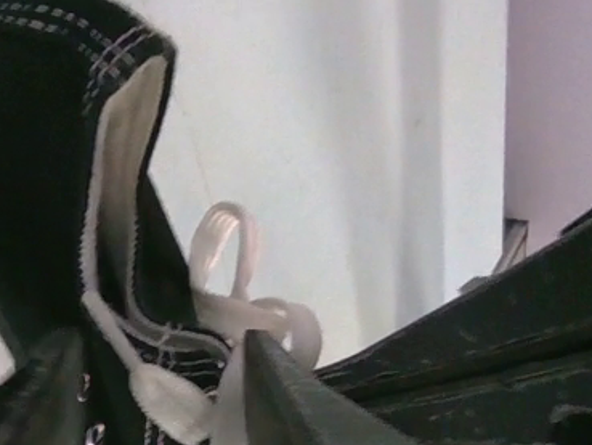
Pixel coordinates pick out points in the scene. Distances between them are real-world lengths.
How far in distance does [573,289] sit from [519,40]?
1.944 feet

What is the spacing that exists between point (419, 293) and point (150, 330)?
0.368 meters

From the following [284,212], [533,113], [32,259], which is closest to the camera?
[32,259]

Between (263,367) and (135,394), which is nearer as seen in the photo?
(263,367)

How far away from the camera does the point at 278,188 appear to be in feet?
1.013

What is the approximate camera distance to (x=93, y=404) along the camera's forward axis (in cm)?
16.3

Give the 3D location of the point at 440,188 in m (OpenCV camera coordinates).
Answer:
(0.098, -0.023, 0.516)

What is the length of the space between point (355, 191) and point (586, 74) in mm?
386

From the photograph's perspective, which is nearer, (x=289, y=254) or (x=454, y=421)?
(x=454, y=421)

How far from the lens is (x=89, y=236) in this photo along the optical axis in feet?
0.448

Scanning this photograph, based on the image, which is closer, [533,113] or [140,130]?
[140,130]

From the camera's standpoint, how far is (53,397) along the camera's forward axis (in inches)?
3.75

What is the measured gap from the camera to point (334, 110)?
13.75 inches

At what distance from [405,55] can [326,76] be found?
0.344ft

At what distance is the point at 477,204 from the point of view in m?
0.610

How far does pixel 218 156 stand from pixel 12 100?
0.141 metres

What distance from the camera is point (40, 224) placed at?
0.136m

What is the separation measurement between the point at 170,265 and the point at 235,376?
0.034 m

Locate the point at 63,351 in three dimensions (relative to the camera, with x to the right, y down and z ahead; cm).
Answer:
(-4.3, 2.4, 12.0)

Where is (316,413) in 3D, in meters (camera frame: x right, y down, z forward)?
(0.003, 0.026, 0.096)

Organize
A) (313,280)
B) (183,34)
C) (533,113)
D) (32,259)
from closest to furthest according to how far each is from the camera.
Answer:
(32,259) → (183,34) → (313,280) → (533,113)

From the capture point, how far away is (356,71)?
0.367 m

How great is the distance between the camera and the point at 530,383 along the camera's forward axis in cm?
13.8
